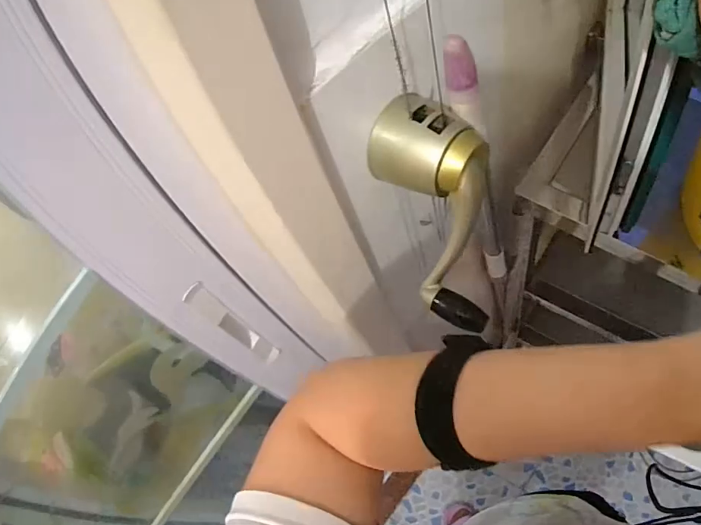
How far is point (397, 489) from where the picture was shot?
134.3 cm

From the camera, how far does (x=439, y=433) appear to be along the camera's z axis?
0.740 ft

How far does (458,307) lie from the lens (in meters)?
0.408

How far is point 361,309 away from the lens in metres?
0.512

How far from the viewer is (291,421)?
0.868 ft

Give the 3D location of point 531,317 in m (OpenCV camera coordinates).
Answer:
(0.468, 0.153, 1.160)

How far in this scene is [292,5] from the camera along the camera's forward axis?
0.267 meters

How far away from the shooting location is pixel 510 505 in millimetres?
494

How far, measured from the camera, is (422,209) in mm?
520

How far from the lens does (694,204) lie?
493 millimetres
